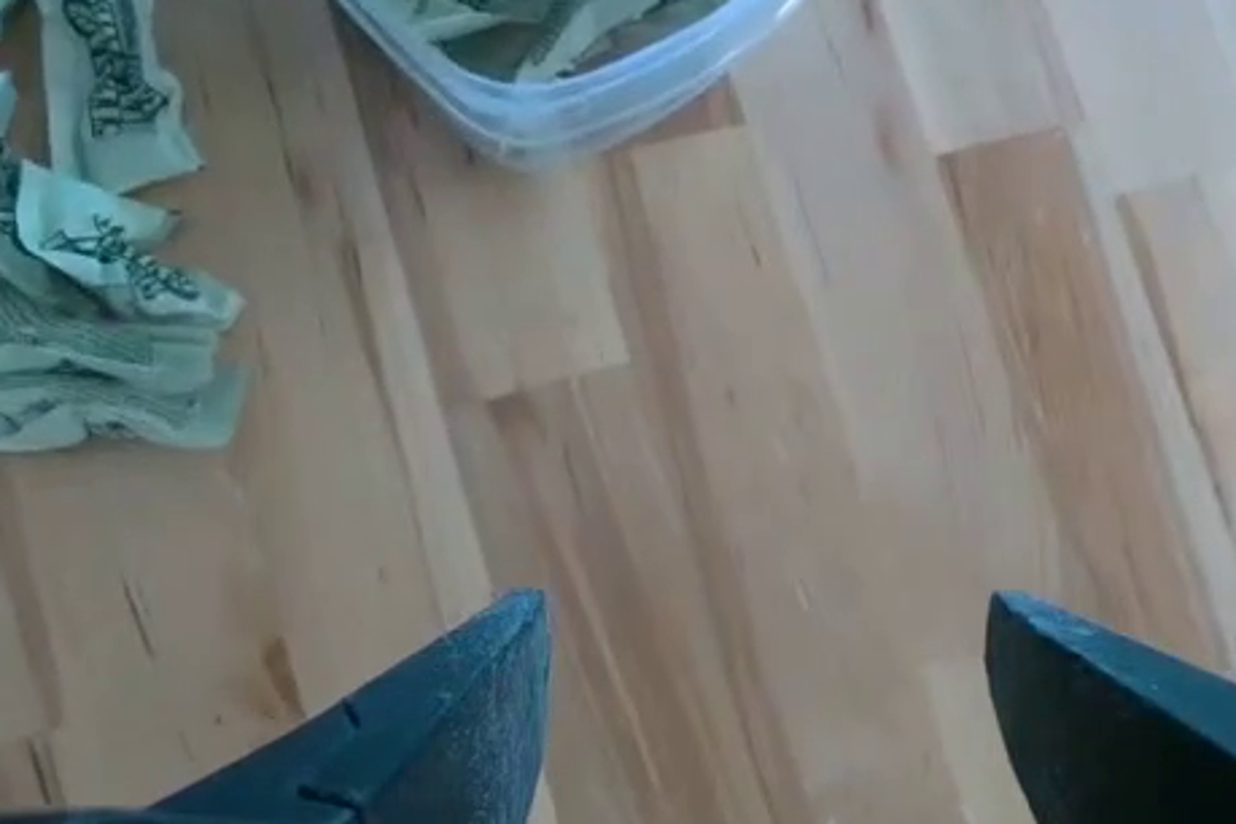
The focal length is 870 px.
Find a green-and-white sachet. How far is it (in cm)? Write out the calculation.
Pixel: (125, 149)
Opposite edges: (48, 93), (176, 80)
Span in pixels = sqrt((176 - 48)^2 + (93 - 80)^2) = 129 px
Actual span ≈ 2.7 cm
Distance = focal length * actual span / span in pixels = 870 * 2.7 / 129 = 18.2 cm
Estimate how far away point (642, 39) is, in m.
0.212
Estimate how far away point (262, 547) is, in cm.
18.6
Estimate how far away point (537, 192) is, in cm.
20.4
